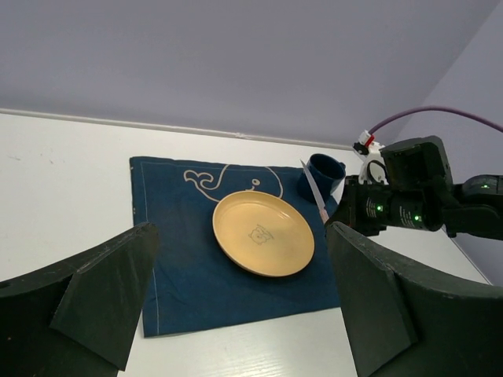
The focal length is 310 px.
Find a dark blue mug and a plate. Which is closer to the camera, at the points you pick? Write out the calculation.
Dark blue mug: at (327, 170), depth ≈ 72.3 cm
Plate: at (262, 233), depth ≈ 58.7 cm
Depths: 58.7 < 72.3
Answer: plate
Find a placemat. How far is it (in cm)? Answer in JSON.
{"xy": [200, 290], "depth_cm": 46.4}
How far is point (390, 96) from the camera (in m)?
0.896
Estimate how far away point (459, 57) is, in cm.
85.2
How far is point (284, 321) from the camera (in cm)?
47.7
